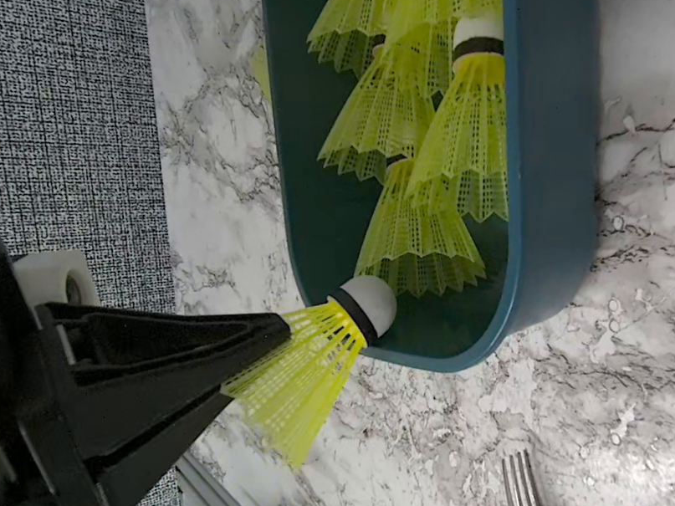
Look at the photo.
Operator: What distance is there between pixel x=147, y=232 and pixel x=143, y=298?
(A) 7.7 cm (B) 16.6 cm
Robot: (A) 7.7 cm
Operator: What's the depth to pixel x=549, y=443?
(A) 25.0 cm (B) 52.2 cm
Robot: (A) 25.0 cm
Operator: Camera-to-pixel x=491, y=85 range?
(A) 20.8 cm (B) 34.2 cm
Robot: (A) 20.8 cm
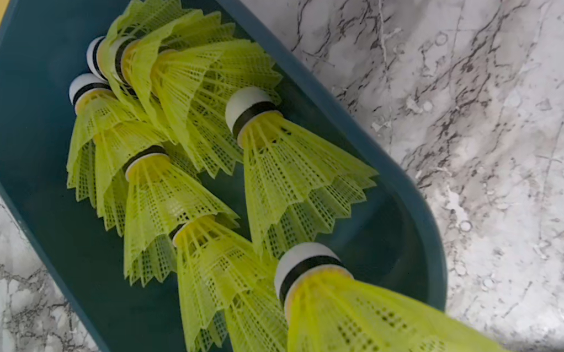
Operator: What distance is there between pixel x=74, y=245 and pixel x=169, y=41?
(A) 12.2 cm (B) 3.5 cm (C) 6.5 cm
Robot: (A) 12.2 cm
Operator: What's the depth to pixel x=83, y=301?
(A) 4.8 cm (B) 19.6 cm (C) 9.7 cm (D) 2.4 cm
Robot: (B) 19.6 cm
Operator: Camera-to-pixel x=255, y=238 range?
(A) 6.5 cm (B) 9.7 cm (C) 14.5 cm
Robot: (C) 14.5 cm
